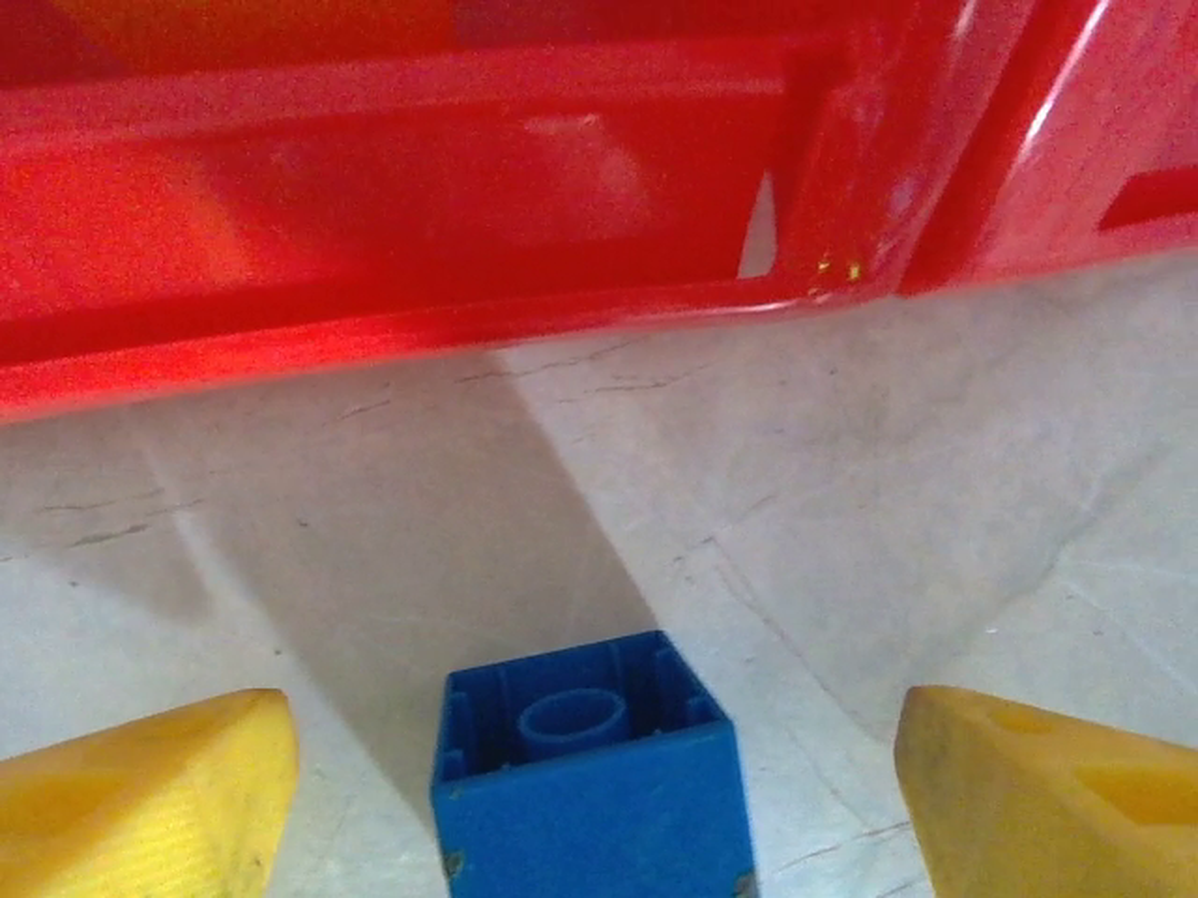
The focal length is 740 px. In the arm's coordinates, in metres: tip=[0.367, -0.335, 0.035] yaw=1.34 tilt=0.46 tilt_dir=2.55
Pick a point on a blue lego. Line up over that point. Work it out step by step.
Blue lego: at (584, 796)
Where the gripper would land: (594, 729)
Gap right in the image ≈ -0.004 m
Gap up in the image ≈ 0.001 m
Image right, in the arm's axes = (cos(yaw), sin(yaw)) = (cos(1.34), sin(1.34)) = (0.229, 0.973)
Image up, in the arm's axes = (-sin(yaw), cos(yaw)) = (-0.973, 0.229)
Move = gap right × image right + gap up × image up = -0.004 × (0.229, 0.973) + 0.001 × (-0.973, 0.229) = (-0.002, -0.004) m
Target = tip + move = (0.367, -0.335) + (-0.002, -0.004) = (0.365, -0.339) m
Distance to move = √((-0.002)² + (-0.004)²) = 0.004 m
Lined up before moving (within 0.02 m)? 0.004 < 0.02, so yes
